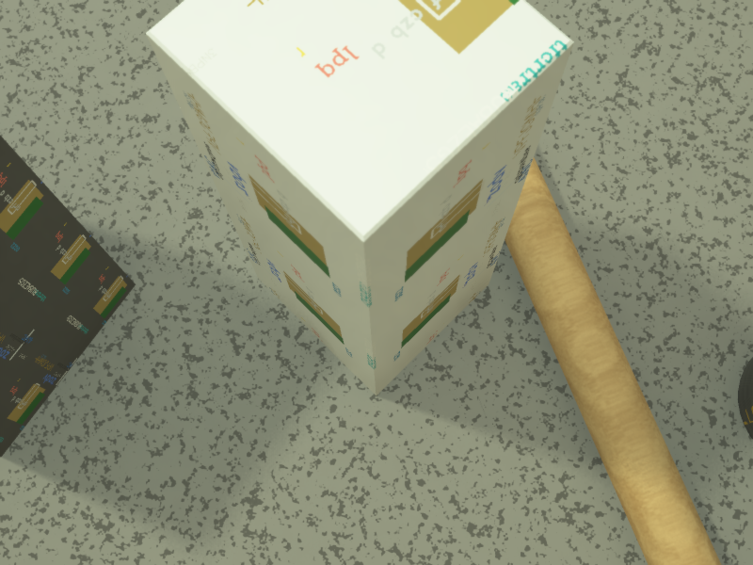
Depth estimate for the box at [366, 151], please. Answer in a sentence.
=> The distance from the camera to the box at [366, 151] is 8.6 inches.
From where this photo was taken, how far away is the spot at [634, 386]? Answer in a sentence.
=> The camera is separated from the spot at [634, 386] by 15.3 inches.
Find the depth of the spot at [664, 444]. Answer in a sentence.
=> The distance from the camera to the spot at [664, 444] is 15.1 inches.
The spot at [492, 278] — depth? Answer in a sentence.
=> From where the picture was taken, the spot at [492, 278] is about 16.7 inches away.
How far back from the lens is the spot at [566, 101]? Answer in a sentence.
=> From the viewpoint of this photo, the spot at [566, 101] is 17.5 inches away.
